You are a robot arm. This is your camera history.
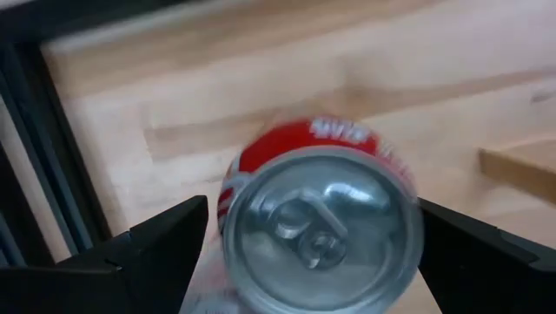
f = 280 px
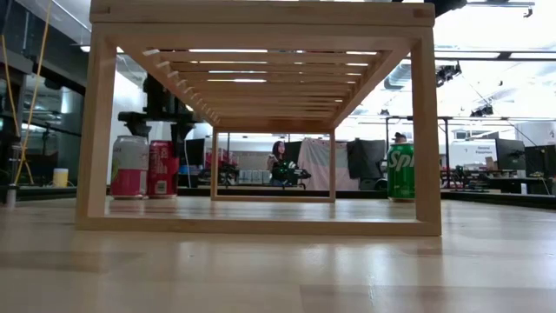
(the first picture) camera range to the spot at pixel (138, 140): 18.6 centimetres
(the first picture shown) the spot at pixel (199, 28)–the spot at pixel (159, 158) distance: 8.7 centimetres
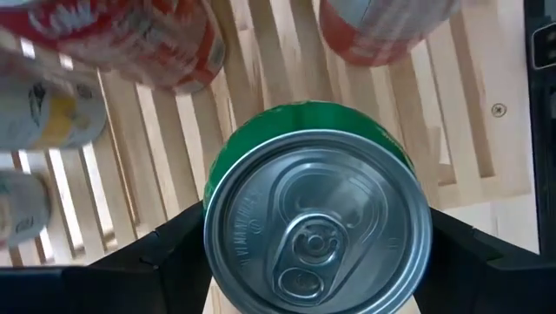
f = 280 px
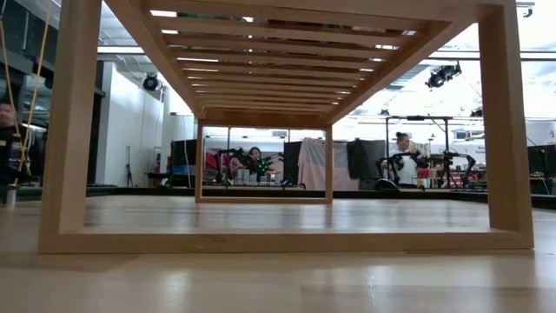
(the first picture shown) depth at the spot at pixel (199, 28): 16.8 centimetres
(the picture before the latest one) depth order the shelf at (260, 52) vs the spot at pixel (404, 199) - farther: the shelf at (260, 52)
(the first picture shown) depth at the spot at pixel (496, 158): 17.3 centimetres
